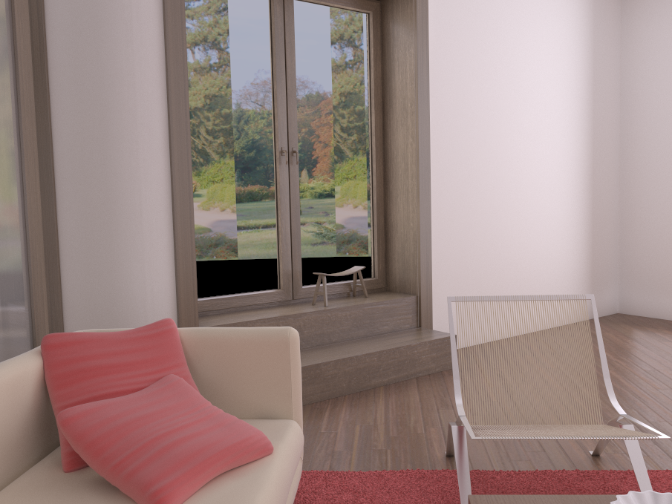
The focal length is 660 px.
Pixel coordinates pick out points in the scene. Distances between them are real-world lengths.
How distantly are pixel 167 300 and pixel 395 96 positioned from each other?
239 cm

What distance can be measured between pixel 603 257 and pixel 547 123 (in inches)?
61.0

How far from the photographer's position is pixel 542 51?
572 cm

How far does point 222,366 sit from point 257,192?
2.26 meters

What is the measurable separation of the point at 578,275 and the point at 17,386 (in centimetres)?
531

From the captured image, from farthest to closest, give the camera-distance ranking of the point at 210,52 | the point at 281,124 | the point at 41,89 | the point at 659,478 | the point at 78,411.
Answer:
the point at 281,124
the point at 210,52
the point at 41,89
the point at 659,478
the point at 78,411

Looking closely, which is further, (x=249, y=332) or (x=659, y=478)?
(x=659, y=478)

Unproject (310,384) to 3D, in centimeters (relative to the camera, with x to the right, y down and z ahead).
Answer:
(-15, 80, 397)

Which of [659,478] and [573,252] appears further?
[573,252]

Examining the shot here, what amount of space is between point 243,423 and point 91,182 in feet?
7.15

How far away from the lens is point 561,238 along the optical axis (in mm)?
6028

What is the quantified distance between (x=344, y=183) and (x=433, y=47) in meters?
1.23

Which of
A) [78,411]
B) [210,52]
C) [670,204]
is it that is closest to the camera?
[78,411]

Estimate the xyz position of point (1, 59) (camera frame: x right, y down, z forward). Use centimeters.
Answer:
(-122, -70, 243)

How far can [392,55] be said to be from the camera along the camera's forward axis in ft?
16.6

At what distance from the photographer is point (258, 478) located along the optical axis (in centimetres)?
189

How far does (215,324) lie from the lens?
4051mm

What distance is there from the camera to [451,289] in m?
5.21

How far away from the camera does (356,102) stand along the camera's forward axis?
503cm

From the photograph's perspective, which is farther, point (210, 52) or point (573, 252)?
point (573, 252)

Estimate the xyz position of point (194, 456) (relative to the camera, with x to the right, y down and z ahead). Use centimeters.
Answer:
(-39, 57, 184)

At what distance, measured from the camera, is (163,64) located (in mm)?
3755

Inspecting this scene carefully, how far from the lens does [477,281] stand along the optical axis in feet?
17.7
